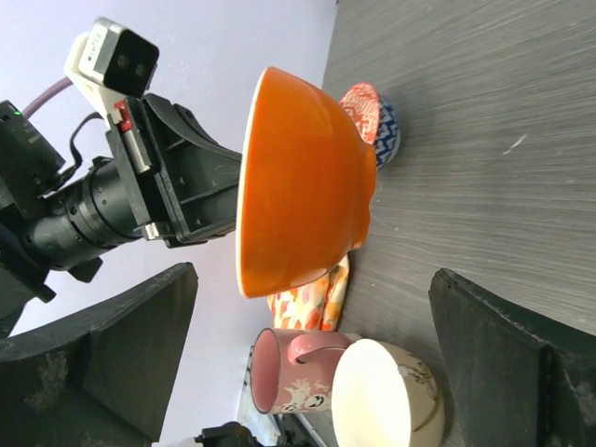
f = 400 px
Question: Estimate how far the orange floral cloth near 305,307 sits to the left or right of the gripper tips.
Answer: 0.014 m left

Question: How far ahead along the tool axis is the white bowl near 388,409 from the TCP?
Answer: 0.031 m

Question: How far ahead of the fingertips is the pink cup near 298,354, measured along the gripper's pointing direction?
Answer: 0.071 m

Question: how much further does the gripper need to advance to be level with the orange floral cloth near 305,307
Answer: 0.179 m

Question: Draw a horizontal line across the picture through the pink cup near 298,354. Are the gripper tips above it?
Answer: yes

